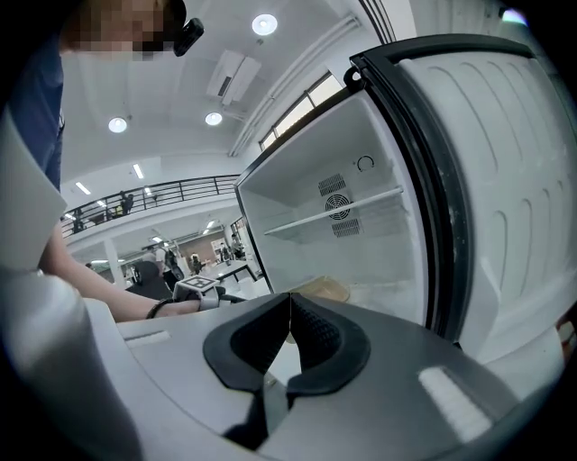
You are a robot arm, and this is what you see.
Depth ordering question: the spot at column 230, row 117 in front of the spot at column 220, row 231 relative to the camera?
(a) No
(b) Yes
b
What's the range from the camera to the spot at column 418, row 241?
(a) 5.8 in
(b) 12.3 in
a
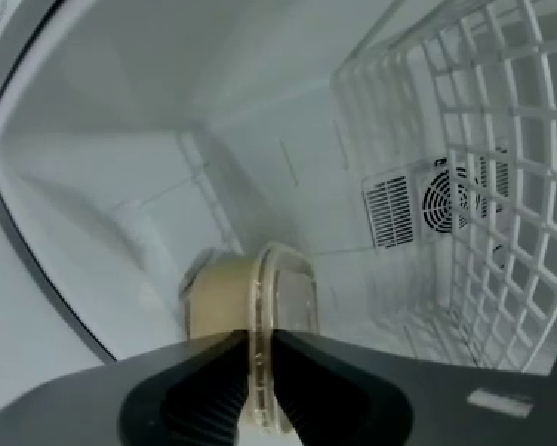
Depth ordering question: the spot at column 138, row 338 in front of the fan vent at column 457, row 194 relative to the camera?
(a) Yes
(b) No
a
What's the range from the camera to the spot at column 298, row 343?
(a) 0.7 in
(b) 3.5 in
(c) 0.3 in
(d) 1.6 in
b
